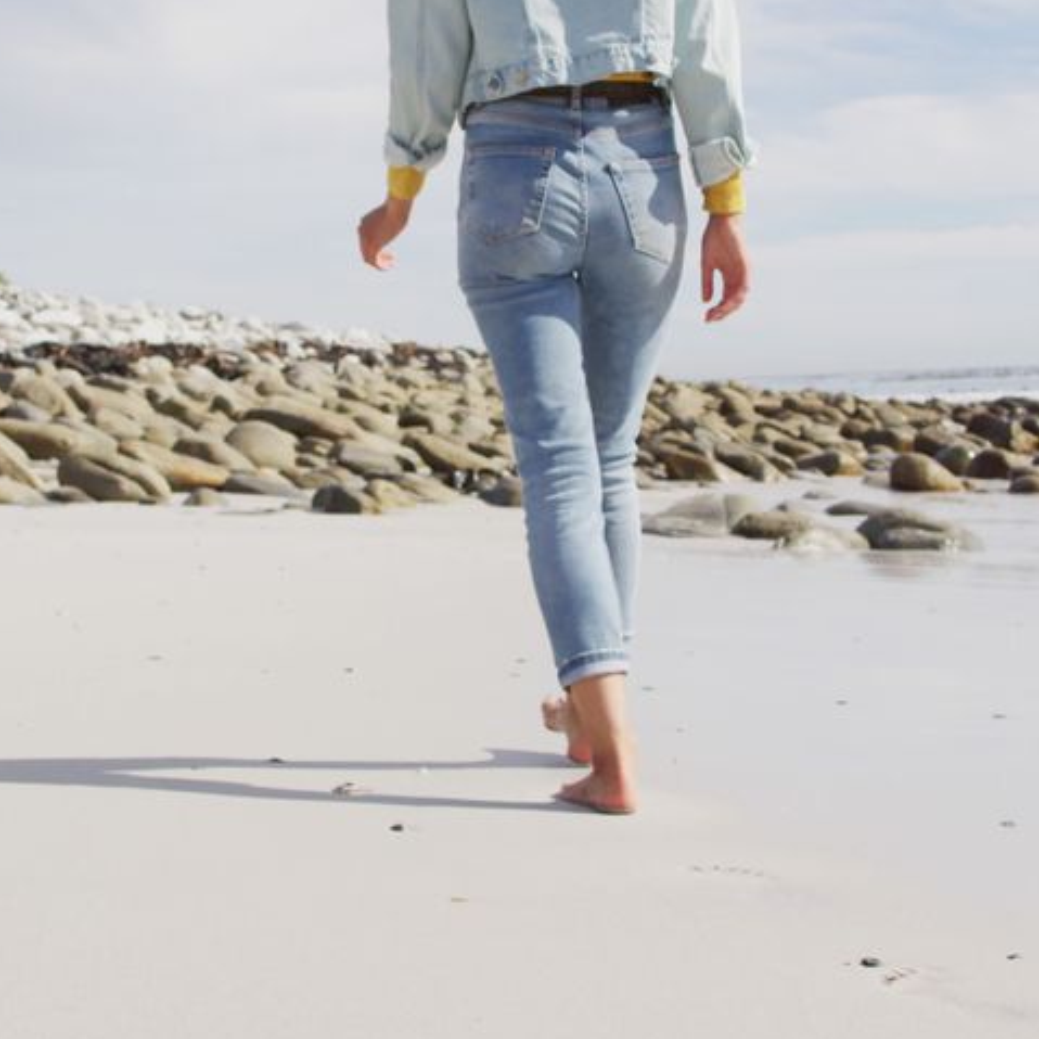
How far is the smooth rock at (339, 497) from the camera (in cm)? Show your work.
Opposite edges: (309, 501), (378, 505)
True span ~ 29.9 cm
Span in pixels = sqrt((378 - 309)**2 + (505 - 501)**2) = 69 px
Focal length ~ 1740 px
Depth = focal length * true span / span in pixels = 1740 * 29.9 / 69 = 754.0 cm
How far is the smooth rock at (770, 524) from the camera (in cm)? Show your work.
Opposite edges: (731, 525), (809, 524)
True span ~ 29.8 cm
Span in pixels = sqrt((809 - 731)**2 + (525 - 524)**2) = 78 px
Depth = focal length * true span / span in pixels = 1740 * 29.8 / 78 = 664.8 cm
